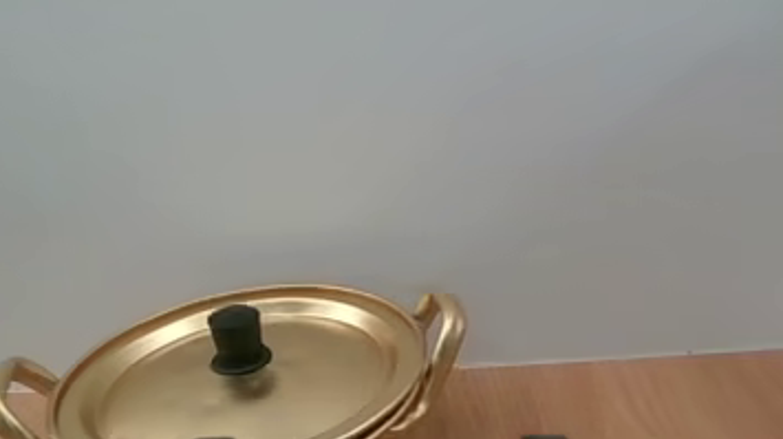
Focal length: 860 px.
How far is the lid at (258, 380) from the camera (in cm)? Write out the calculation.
True span ≈ 16.6 cm
Endpoints: (59, 387), (423, 375)
Span in the image = sqrt((423 - 59)^2 + (387 - 375)^2) = 364 px
Depth = focal length * true span / span in the image = 860 * 16.6 / 364 = 39.2 cm
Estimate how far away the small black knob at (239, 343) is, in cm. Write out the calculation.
True span ≈ 3.0 cm
Endpoints: (236, 305), (242, 373)
Span in the image = sqrt((242 - 236)^2 + (373 - 305)^2) = 68 px
Depth = focal length * true span / span in the image = 860 * 3.0 / 68 = 37.9 cm
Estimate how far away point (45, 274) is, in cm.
50.1
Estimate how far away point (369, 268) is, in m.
0.500
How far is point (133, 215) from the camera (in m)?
0.486
